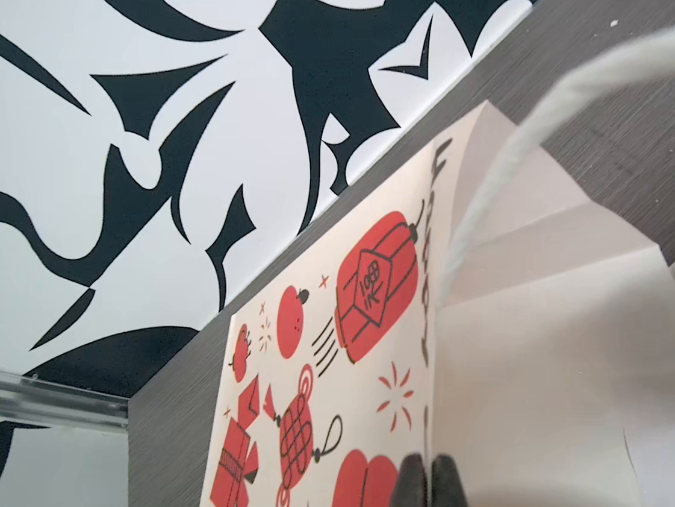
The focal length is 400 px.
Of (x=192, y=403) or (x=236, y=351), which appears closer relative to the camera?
(x=236, y=351)

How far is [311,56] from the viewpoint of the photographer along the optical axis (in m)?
0.449

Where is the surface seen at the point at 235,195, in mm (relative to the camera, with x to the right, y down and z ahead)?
(-114, -65, 518)

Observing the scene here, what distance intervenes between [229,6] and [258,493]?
389 mm

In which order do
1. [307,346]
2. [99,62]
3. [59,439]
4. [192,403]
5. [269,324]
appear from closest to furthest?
[307,346] < [269,324] < [99,62] < [192,403] < [59,439]

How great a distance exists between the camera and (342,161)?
527mm

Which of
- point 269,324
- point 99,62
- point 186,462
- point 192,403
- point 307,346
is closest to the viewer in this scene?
point 307,346

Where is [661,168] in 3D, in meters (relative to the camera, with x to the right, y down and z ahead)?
(0.253, -0.063, 0.271)

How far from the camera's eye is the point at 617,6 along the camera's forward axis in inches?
14.27

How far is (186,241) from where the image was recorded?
53.6 centimetres

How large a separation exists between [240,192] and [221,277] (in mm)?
121

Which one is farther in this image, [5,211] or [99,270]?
[99,270]

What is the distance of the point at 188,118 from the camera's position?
456mm

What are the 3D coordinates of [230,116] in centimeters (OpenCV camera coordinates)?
(-10.8, -13.7, 46.4)

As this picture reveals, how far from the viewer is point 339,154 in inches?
20.48

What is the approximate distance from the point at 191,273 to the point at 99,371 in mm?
181

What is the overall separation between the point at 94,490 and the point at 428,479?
619 mm

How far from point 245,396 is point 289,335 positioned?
4.4cm

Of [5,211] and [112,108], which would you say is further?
[5,211]

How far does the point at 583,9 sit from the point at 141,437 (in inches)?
27.12

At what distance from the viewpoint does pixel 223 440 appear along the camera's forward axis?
0.750 feet

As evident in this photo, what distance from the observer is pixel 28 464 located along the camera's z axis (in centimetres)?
55.2

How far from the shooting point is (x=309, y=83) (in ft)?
1.524
